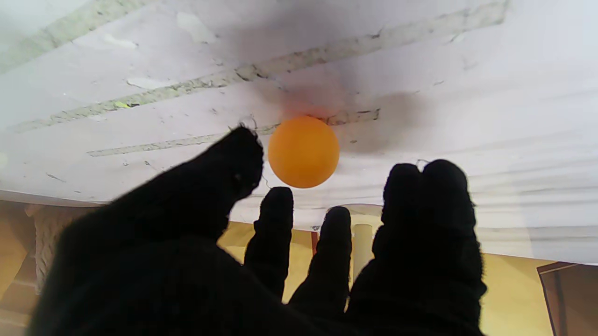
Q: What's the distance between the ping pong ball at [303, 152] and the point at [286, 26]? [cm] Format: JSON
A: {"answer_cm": 5.6}
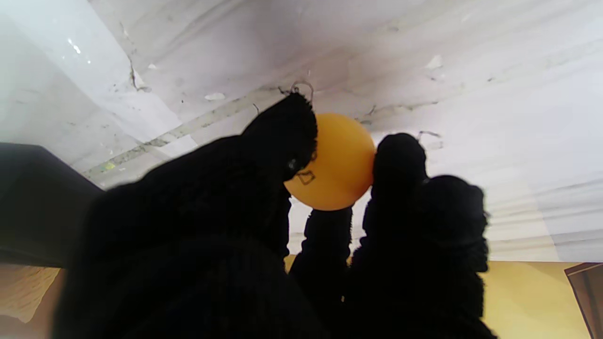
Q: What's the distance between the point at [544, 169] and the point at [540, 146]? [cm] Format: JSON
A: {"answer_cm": 3.9}
